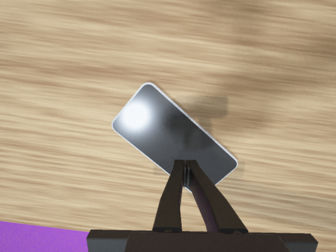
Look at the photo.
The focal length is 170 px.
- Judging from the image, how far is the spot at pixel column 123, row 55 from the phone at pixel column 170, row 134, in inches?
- ~4.2 in.
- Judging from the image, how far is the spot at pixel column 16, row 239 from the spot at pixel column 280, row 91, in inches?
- ~83.3 in.
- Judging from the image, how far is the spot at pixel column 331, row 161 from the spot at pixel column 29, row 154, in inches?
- ~16.0 in.
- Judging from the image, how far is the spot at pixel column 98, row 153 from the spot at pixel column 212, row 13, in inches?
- ~8.5 in.
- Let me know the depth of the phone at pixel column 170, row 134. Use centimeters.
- ~21.0 cm.
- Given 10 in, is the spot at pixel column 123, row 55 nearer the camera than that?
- Yes.
